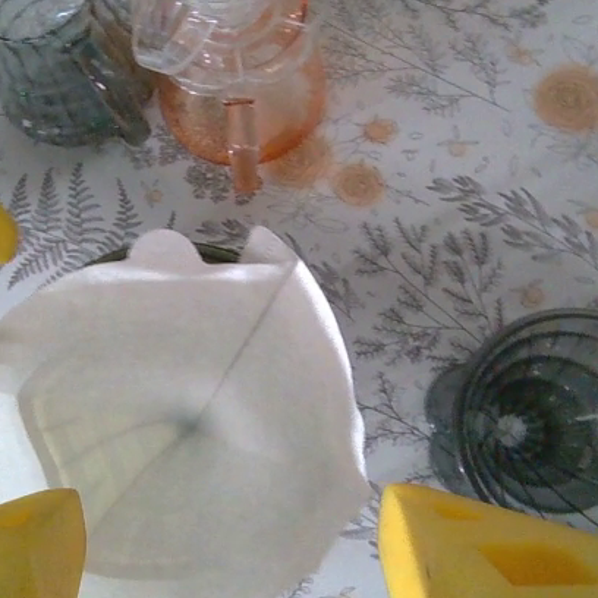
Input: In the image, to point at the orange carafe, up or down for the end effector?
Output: up
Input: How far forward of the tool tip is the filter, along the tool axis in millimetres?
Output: 89 mm
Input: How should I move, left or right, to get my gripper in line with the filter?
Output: left
